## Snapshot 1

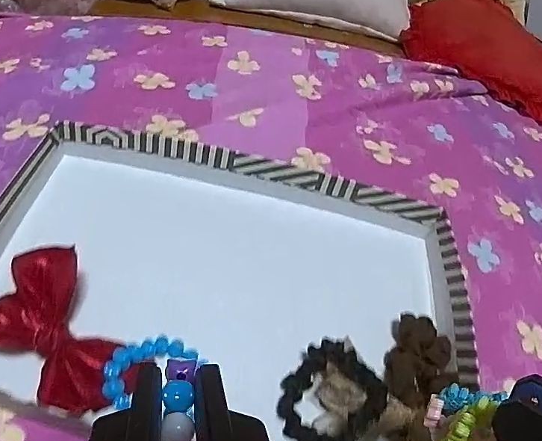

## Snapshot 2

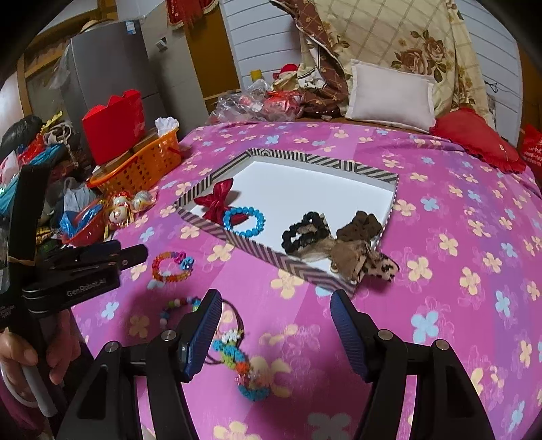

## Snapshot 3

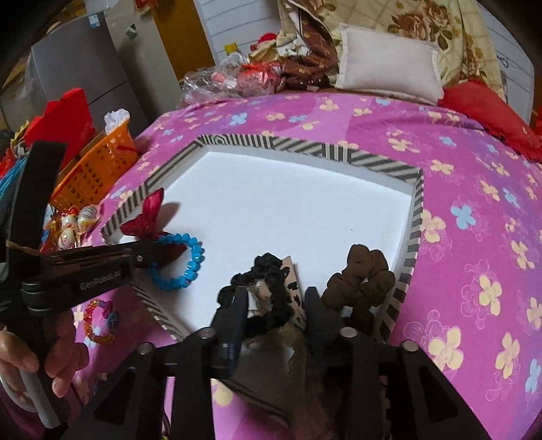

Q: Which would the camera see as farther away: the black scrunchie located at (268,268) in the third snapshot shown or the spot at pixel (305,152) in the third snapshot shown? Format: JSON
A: {"result": "spot at pixel (305,152) in the third snapshot shown"}
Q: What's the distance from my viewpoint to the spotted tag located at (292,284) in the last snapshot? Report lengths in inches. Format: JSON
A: {"result_in": 5.5}
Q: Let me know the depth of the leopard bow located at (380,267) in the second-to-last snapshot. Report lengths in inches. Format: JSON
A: {"result_in": 6.4}
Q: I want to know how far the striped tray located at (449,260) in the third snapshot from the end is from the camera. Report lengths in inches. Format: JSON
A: {"result_in": 13.3}
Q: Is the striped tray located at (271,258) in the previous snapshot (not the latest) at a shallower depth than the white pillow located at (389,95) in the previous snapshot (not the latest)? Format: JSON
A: {"result": true}
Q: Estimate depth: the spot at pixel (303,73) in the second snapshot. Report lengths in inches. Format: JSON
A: {"result_in": 30.4}
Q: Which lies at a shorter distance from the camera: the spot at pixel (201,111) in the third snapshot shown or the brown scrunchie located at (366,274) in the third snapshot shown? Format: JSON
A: {"result": "brown scrunchie located at (366,274) in the third snapshot shown"}
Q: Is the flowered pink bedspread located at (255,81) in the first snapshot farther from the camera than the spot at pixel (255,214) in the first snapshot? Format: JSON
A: {"result": true}
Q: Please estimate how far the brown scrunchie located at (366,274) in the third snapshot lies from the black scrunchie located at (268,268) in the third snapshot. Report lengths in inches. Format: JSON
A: {"result_in": 2.7}
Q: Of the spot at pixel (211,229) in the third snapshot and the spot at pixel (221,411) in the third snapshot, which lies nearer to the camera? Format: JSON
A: {"result": "spot at pixel (221,411) in the third snapshot"}
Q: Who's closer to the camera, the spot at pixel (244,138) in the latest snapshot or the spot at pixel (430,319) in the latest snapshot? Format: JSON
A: {"result": "spot at pixel (430,319) in the latest snapshot"}
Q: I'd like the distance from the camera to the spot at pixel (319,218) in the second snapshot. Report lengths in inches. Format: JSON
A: {"result_in": 10.4}
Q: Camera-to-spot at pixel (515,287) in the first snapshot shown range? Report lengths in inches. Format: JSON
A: {"result_in": 15.0}
